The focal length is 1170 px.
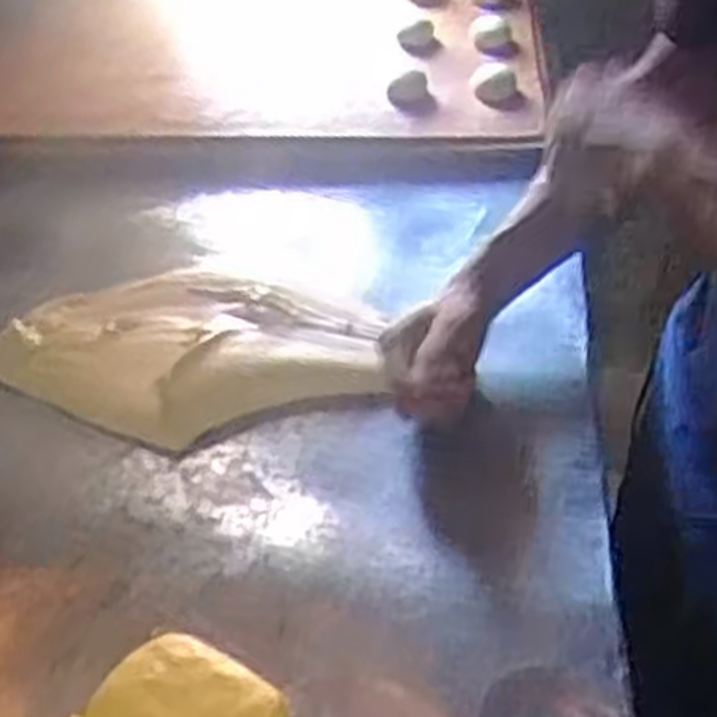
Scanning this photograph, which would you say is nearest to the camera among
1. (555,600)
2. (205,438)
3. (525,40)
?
(555,600)

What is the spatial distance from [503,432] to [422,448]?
0.065 meters

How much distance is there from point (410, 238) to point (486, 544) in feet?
1.351

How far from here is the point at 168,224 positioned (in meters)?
1.107

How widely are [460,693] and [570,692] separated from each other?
70 millimetres

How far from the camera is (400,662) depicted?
782mm

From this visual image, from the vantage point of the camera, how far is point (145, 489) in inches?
33.67

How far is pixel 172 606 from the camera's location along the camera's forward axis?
78.3 cm

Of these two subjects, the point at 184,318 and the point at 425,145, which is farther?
the point at 425,145

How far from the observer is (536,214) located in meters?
0.931

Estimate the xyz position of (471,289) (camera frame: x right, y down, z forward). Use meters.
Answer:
(0.093, -0.057, 0.971)

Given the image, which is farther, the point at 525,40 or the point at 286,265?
the point at 525,40

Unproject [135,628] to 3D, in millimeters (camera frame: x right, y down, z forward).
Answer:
(-146, 176, 771)

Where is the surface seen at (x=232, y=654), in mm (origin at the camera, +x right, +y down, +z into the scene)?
(-82, 190, 765)

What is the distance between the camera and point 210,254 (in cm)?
110.9

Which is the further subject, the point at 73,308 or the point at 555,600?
the point at 73,308

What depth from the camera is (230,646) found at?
0.769 m

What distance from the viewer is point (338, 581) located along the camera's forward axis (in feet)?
2.673

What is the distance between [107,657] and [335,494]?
7.73 inches

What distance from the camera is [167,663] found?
0.731m

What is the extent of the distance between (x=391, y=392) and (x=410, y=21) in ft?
1.772

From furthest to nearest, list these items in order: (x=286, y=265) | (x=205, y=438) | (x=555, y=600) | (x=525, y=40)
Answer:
1. (x=525, y=40)
2. (x=286, y=265)
3. (x=205, y=438)
4. (x=555, y=600)

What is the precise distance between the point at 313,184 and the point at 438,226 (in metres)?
0.137
